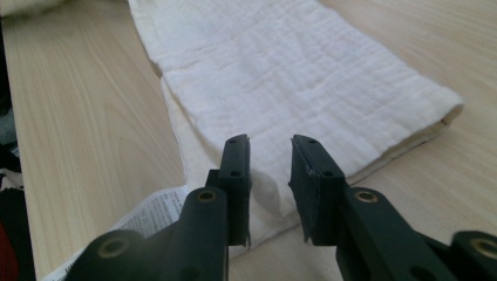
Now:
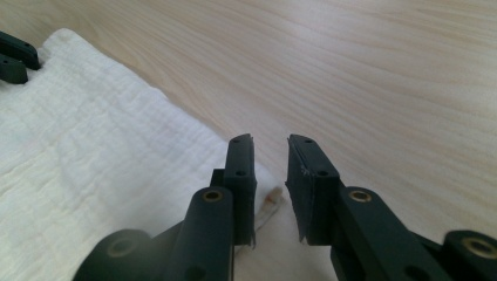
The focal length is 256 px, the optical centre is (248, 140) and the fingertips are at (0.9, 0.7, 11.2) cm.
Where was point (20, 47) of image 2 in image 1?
out of view
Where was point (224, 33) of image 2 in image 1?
out of view
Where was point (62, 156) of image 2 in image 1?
[243, 48]
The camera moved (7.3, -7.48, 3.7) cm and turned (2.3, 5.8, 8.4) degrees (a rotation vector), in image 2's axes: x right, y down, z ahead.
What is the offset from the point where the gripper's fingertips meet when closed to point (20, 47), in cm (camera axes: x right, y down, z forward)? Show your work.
In image 1: out of view, so can't triangulate
Depth ~ 22.1 cm
Right of the camera = (x - centre x) * depth / focal length = (20 - 248) * 22.1 / 256 = -19.7 cm
Down from the camera = (y - centre y) * depth / focal length = (47 - 140) * 22.1 / 256 = -8.0 cm
Offset = (right, down, depth) - fingertips = (-19.7, -8.0, 22.1) - (0.9, 0.7, 11.2) = (-20.6, -8.7, 10.9) cm
Between the fingers? no
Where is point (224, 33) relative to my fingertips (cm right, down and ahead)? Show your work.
In image 1: out of view, so can't triangulate
Depth ~ 21.9 cm
Right of the camera = (x - centre x) * depth / focal length = (224 - 248) * 21.9 / 256 = -2.1 cm
Down from the camera = (y - centre y) * depth / focal length = (33 - 140) * 21.9 / 256 = -9.2 cm
Offset = (right, down, depth) - fingertips = (-2.1, -9.2, 21.9) - (0.9, 0.7, 11.2) = (-3.0, -9.9, 10.7) cm
Between the fingers? no
